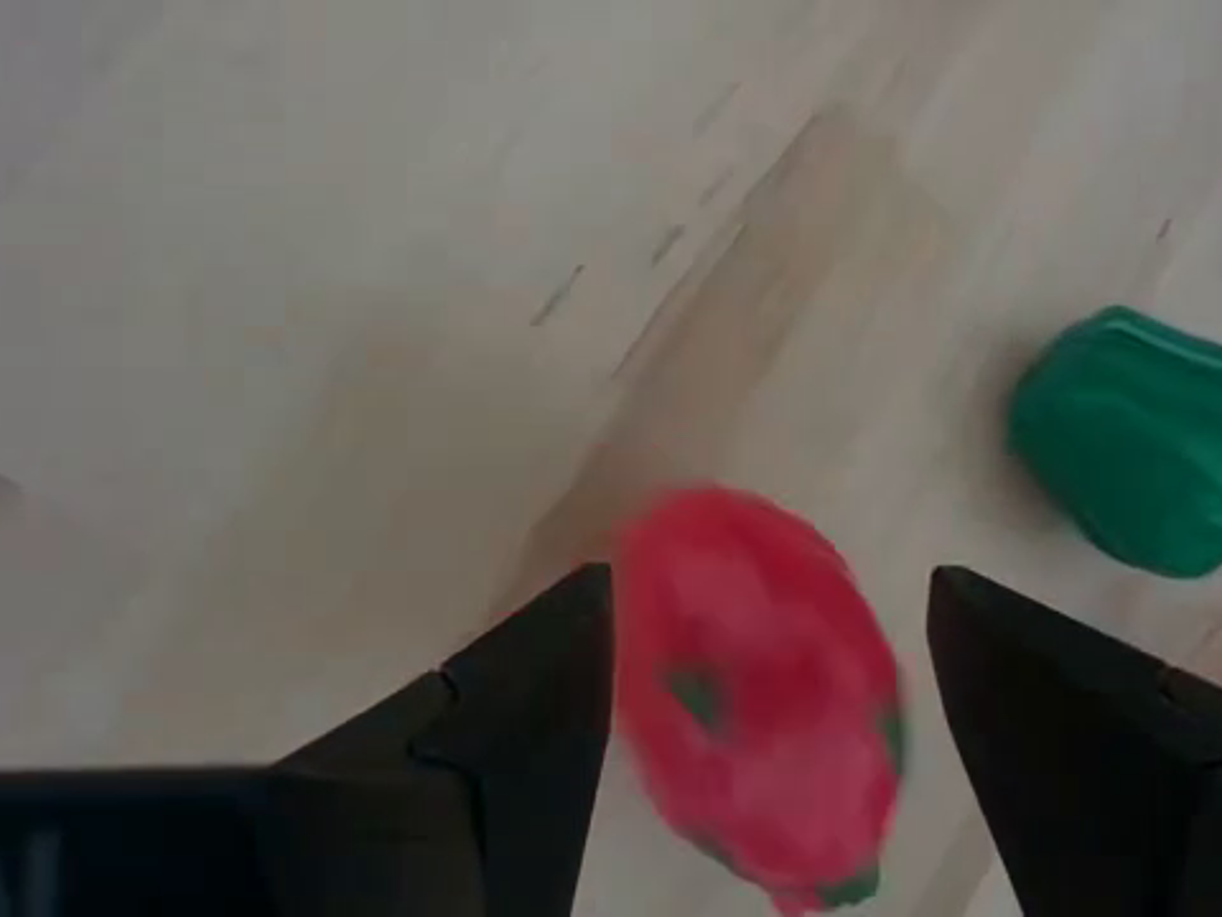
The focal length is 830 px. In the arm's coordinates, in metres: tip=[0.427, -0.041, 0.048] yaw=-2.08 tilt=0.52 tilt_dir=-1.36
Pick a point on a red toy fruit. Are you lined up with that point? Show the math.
Red toy fruit: pixel (754, 694)
Where the gripper would land: (735, 595)
Offset right in the image ≈ 0.002 m
Offset up in the image ≈ -0.014 m
Image right, in the arm's axes = (cos(yaw), sin(yaw)) = (cos(-2.08), sin(-2.08)) = (-0.487, -0.873)
Image up, in the arm's axes = (-sin(yaw), cos(yaw)) = (0.873, -0.487)
Move = offset right × image right + offset up × image up = 0.002 × (-0.487, -0.873) + (-0.014) × (0.873, -0.487) = (-0.013, 0.005) m
Goal = tip + move = (0.427, -0.041) + (-0.013, 0.005) = (0.414, -0.036) m
Length of the move = √((-0.013)² + 0.005²) = 0.014 m
Lined up (within 0.02 m)? 0.014 < 0.02, so yes
